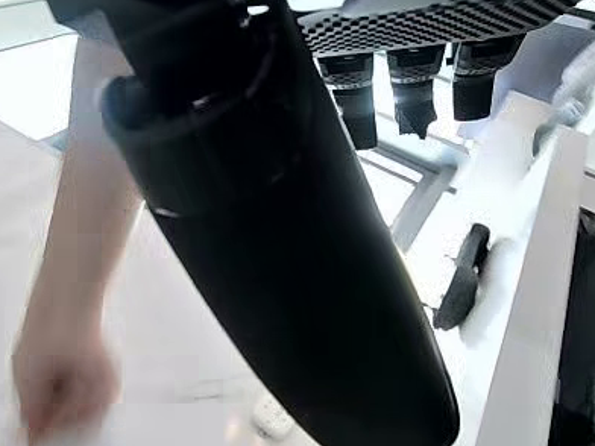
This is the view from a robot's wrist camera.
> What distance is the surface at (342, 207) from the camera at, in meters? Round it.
Approx. 0.07 meters
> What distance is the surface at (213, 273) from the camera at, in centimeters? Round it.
Approx. 7 centimeters
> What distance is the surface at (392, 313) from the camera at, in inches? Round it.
Approx. 3 inches
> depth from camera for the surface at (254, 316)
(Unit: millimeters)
Approx. 72 millimeters
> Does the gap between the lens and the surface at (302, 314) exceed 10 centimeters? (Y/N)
N
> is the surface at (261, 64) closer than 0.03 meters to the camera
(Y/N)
N
